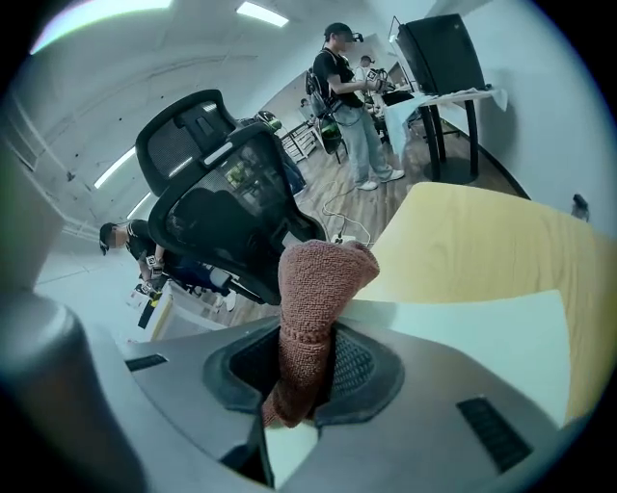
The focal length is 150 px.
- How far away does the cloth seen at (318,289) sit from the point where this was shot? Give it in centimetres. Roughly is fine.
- About 8 cm from the camera.
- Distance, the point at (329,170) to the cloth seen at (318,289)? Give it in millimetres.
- Just about 2881 mm.
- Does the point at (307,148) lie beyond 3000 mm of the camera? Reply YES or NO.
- YES
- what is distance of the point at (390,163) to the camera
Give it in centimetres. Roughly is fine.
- That's 161 cm.
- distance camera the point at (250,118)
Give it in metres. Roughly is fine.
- Somewhere near 1.74 m.
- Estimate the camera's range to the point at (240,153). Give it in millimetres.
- It's about 378 mm away.
